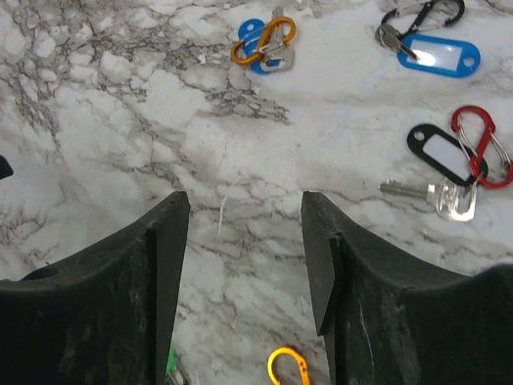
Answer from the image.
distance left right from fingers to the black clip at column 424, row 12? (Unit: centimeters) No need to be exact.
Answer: 11 cm to the right or so.
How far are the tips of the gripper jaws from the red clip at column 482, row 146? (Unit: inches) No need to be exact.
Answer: Approximately 6 in.
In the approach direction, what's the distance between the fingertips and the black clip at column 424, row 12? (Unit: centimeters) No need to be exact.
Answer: 14 cm or so.
